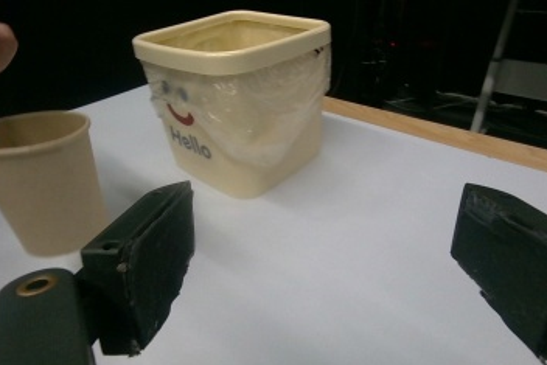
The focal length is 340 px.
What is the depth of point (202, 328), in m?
0.236
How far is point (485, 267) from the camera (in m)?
0.083
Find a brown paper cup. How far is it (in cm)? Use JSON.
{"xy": [34, 166], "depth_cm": 19.2}
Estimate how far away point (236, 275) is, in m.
0.274
